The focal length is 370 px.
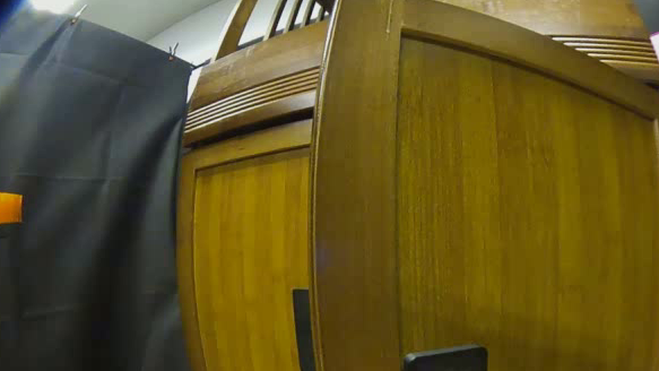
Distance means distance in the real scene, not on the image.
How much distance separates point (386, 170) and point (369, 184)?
1.1 cm

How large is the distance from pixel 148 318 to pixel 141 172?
0.534m

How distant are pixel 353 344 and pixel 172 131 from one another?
1272 millimetres

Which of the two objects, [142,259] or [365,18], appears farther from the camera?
[142,259]

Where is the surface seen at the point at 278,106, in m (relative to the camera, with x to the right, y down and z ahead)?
(-0.061, -0.102, 0.405)

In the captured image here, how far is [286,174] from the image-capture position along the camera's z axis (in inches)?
15.54

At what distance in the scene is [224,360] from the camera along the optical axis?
0.442 meters

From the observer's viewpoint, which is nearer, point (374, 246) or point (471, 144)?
point (374, 246)

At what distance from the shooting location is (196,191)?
0.482 m

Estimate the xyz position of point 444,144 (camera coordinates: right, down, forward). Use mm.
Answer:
(54, -24, 170)

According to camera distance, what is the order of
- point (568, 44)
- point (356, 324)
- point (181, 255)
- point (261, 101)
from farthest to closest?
point (181, 255) > point (261, 101) > point (568, 44) > point (356, 324)

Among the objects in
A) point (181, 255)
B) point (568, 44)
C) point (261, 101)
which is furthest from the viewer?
point (181, 255)

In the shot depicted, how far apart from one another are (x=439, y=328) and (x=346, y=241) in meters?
0.063

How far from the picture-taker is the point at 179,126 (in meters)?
1.231

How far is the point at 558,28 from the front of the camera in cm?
27.2

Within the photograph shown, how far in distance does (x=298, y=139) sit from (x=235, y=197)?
0.115 metres

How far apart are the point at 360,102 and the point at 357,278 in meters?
0.087

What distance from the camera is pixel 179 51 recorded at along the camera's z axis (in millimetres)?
1376

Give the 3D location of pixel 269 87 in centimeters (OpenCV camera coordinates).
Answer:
(-7.8, -13.5, 42.5)

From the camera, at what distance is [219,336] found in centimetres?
44.9

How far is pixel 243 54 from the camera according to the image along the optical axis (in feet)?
1.563

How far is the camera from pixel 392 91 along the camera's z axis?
6.56 inches

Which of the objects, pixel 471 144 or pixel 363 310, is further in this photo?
pixel 471 144
